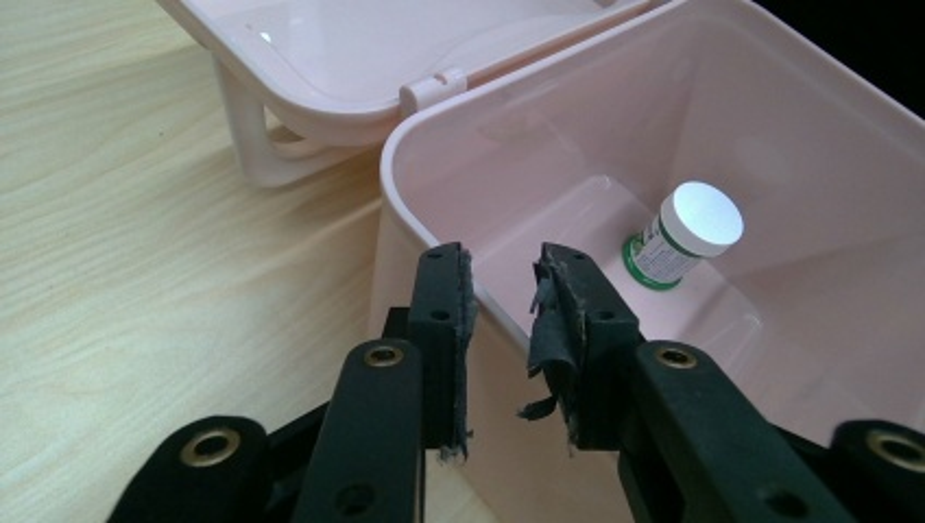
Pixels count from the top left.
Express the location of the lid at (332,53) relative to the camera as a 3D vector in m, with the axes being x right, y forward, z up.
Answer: (-0.053, 0.192, 0.085)
